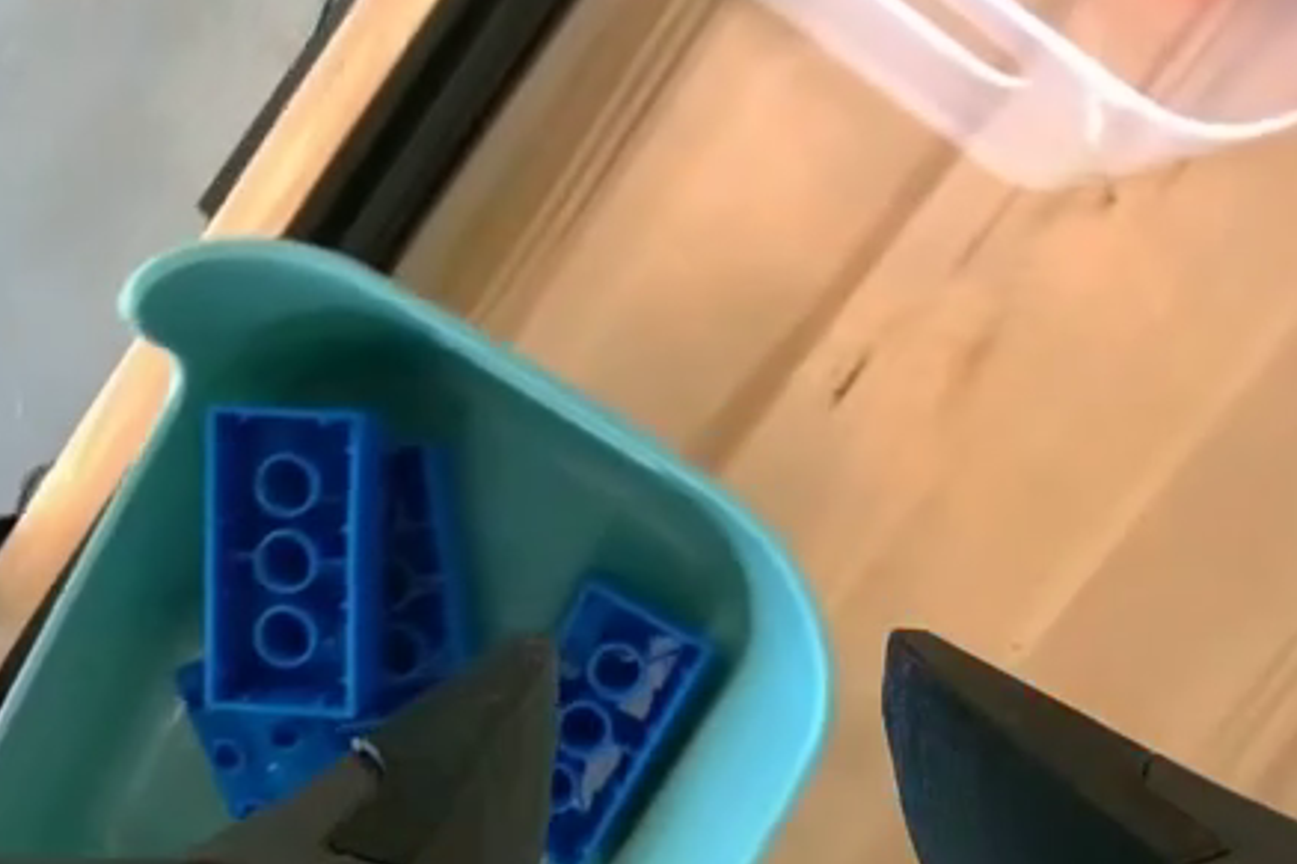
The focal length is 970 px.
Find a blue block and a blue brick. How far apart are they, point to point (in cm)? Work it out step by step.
Blue block: pixel (292, 571), depth ≈ 20.5 cm
Blue brick: pixel (271, 752), depth ≈ 22.9 cm
Offset across the image ≈ 4.7 cm
Depth offset = 22.9 − 20.5 = 2.4 cm
Total distance = √(offset across the image² + depth offset²) = √(4.7² + 2.4²) = 5.3 cm
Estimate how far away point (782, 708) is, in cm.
18.2
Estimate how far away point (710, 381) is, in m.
0.237
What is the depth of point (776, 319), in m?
0.234
